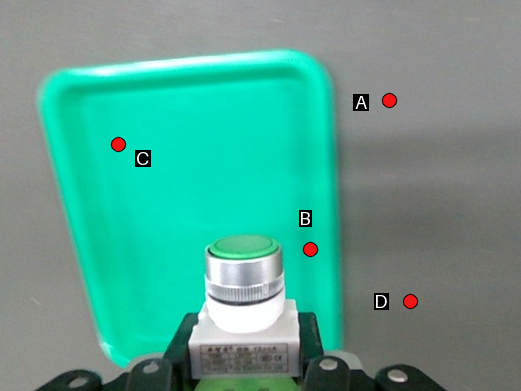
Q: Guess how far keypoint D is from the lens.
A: 42.1 centimeters.
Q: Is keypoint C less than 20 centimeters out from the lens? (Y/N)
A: N.
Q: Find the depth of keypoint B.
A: 40.6 centimeters.
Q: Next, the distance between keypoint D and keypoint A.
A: 21.7 centimeters.
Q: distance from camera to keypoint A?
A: 36.0 centimeters.
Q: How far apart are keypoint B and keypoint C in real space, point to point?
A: 22.2 centimeters.
